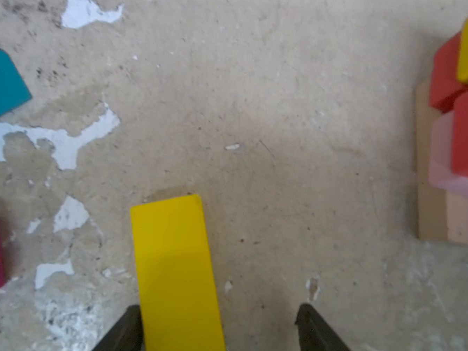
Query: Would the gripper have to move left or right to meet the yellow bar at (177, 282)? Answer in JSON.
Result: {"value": "left"}
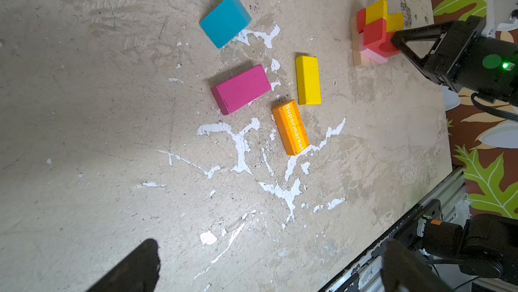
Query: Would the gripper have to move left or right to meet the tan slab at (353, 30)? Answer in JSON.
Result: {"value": "right"}
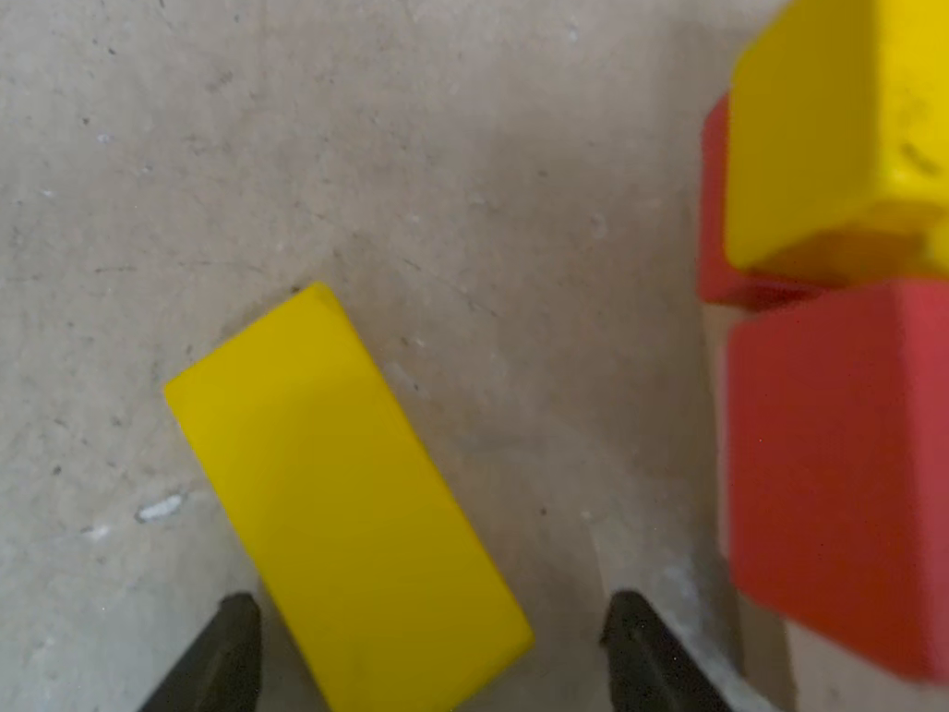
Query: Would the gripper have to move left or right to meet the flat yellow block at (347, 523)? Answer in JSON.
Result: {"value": "left"}
